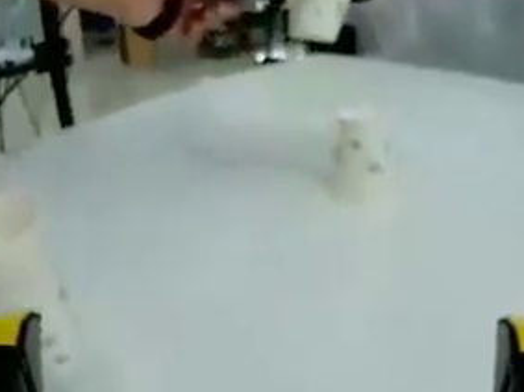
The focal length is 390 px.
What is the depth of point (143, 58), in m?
5.370
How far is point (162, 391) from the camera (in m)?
0.192
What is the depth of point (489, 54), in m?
0.912
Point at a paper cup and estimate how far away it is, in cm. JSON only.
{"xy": [361, 169], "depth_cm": 37.1}
